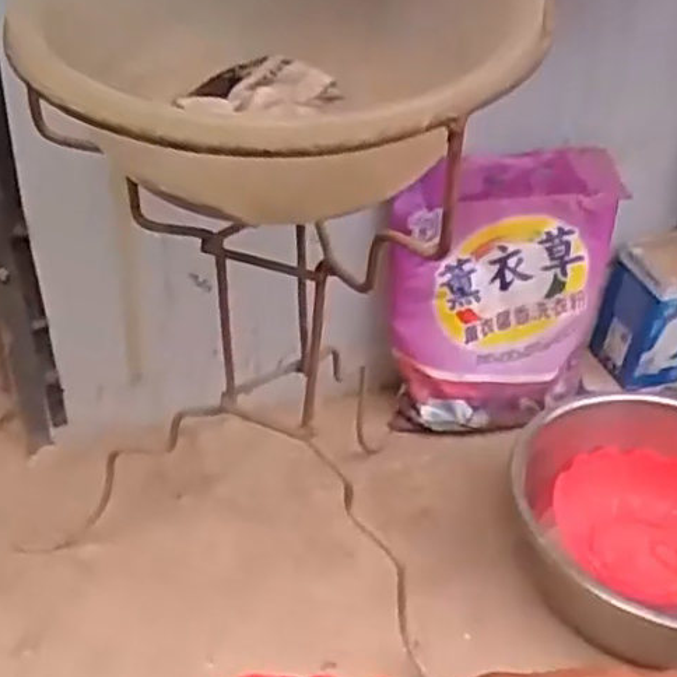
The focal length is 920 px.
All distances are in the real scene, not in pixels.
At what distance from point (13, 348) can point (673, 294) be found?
2.593 feet

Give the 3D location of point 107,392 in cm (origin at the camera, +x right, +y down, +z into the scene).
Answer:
(-27.4, 6.4, 107.2)

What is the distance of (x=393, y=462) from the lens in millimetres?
1113

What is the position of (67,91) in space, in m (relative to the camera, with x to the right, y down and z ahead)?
(-0.156, -0.142, 0.522)

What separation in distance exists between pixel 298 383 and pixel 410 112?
43.9 centimetres

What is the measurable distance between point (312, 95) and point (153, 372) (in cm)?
47.3

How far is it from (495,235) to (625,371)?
30.5 centimetres

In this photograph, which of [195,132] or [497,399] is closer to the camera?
[195,132]

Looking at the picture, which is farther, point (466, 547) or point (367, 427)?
point (367, 427)

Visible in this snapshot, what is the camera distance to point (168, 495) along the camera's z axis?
3.386ft

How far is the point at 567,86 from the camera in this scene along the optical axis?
1041 millimetres

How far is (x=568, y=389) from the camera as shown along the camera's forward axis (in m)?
1.174

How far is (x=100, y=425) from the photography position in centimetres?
108.6

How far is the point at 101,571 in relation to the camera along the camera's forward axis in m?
0.952

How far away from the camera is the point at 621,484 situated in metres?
1.065

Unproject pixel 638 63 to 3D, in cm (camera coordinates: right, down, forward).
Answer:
(34.3, -31.5, 107.9)

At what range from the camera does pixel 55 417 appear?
3.494 feet

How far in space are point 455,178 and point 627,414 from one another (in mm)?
329

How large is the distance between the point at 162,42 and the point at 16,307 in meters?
0.362

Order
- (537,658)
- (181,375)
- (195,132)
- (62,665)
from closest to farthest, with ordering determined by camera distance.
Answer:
(195,132)
(62,665)
(537,658)
(181,375)

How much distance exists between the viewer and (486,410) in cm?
113.5

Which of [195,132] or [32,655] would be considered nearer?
[195,132]

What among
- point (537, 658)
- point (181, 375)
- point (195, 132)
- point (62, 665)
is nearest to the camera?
point (195, 132)
